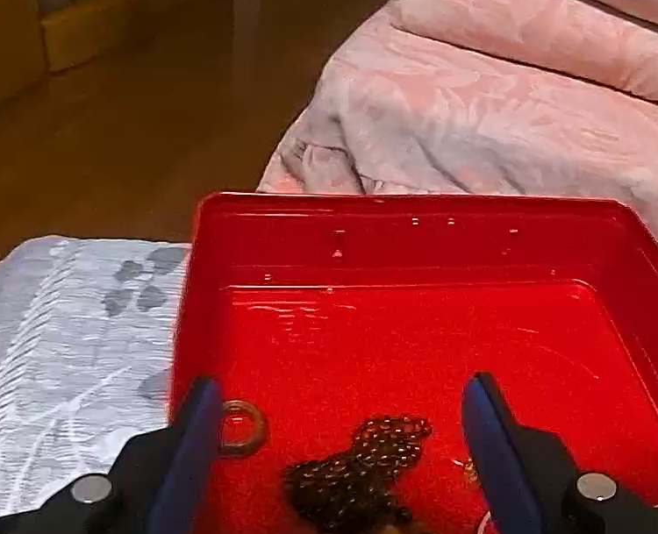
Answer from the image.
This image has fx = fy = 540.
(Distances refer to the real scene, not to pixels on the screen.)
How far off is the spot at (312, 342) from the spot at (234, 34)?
1.953 m
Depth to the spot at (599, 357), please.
0.288 m
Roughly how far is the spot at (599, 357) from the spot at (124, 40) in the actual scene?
1.934 m
